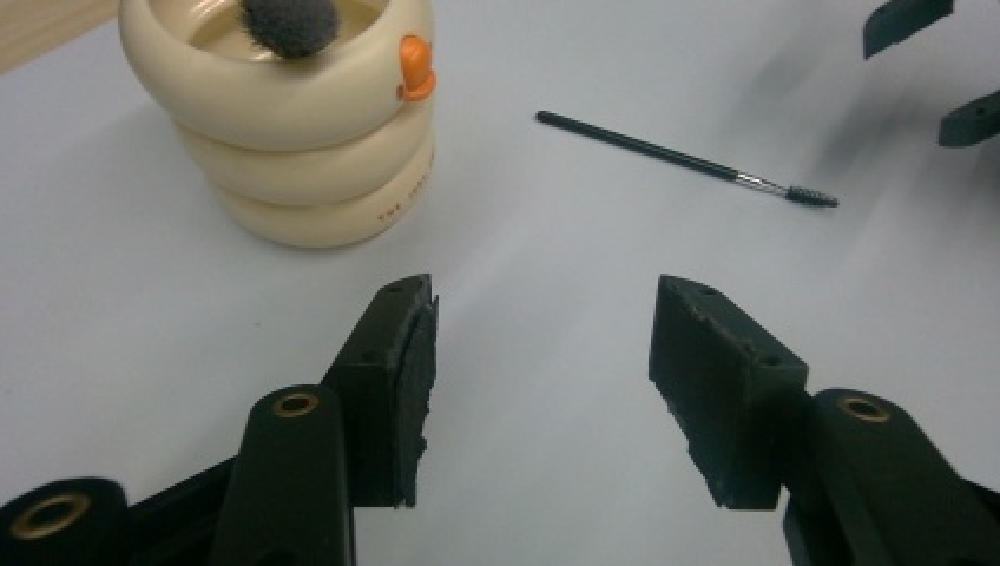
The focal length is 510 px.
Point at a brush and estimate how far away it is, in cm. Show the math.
Position in the image: (293, 27)
Edge pixels: (246, 29), (338, 29)
Apparent span = 338 − 246 = 92 px
True span ≈ 2.3 cm
Depth = focal length × true span / apparent span = 510 × 2.3 / 92 = 12.8 cm
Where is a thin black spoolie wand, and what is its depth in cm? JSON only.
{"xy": [810, 196], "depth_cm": 27.8}
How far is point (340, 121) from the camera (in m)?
0.17
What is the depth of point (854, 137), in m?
0.31
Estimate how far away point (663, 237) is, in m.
0.26
